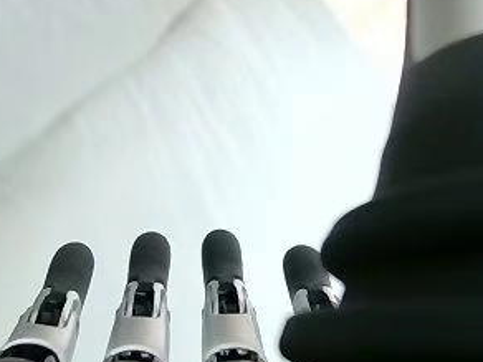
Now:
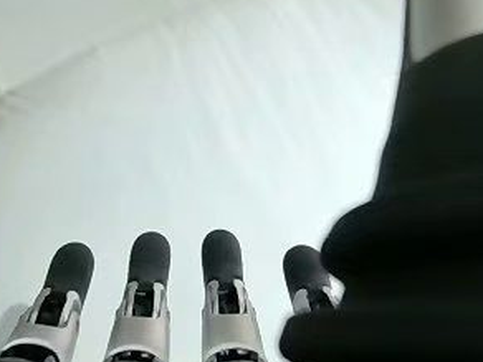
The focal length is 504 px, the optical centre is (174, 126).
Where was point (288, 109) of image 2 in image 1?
[254, 155]
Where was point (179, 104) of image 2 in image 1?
[160, 169]
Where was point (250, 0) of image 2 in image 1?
[203, 36]
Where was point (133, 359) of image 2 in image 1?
on the gripper
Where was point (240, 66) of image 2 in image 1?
[207, 115]
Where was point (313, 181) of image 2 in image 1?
[285, 227]
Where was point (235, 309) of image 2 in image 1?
on the gripper
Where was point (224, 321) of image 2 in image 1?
on the gripper
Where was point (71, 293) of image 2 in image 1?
on the gripper
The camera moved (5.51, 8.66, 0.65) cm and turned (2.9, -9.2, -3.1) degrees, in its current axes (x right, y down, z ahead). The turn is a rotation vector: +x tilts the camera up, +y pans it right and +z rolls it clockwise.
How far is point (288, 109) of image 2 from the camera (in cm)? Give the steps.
In image 1: (254, 155)
Lens distortion: small
Corrected for the turn = (254, 155) rotated by (-2.9, 9.2, 3.1) degrees = (338, 189)
Shift in y = 189 - 109 = 80 px
Pixels from centre = 189 - 126 = 63 px
Depth = (focal length * move down - pixels from centre * move ahead) / shift = (504 * 8.66 - 63 * 0.65) / 80 = (4364.64 - 40.95) / 80 = 4323.69 / 80 = 54.0 cm
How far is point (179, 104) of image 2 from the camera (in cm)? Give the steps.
In image 1: (160, 169)
Lens distortion: small
Corrected for the turn = (160, 169) rotated by (-2.9, 9.2, 3.1) degrees = (238, 197)
Shift in y = 197 - 104 = 93 px
Pixels from centre = 197 - 126 = 71 px
Depth = (focal length * move down - pixels from centre * move ahead) / shift = (504 * 8.66 - 71 * 0.65) / 93 = (4364.64 - 46.15) / 93 = 4318.49 / 93 = 46.4 cm
